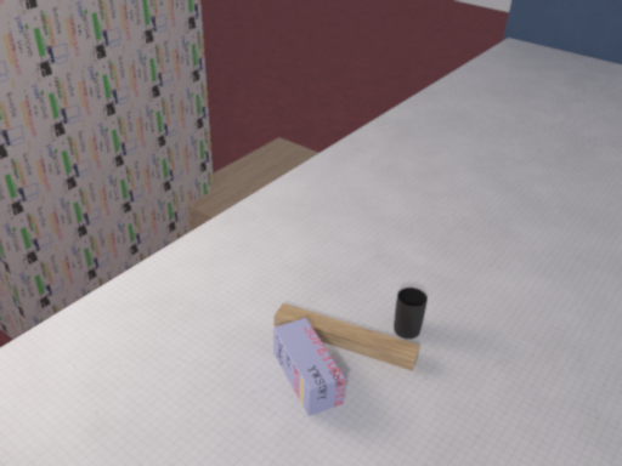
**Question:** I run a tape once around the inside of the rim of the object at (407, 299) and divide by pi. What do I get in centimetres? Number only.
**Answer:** 3.0

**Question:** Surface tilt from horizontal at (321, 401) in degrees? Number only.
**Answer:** 90

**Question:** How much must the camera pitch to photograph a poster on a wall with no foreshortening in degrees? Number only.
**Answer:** 36

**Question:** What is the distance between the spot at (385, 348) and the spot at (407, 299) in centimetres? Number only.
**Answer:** 6.8

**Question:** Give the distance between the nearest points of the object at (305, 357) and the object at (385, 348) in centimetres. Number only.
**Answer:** 0.9

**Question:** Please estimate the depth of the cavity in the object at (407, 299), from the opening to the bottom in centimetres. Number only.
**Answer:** 4.5

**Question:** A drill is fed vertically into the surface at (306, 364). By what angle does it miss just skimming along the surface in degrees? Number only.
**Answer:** 90

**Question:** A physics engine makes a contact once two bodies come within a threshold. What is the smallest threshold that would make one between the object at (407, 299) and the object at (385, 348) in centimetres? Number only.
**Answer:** 1.8

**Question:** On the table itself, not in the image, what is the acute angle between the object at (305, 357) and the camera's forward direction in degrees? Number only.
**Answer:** 26

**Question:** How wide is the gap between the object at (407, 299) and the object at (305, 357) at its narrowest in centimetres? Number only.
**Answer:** 9.5

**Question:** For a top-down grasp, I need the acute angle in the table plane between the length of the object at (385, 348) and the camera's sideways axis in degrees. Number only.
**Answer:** 23

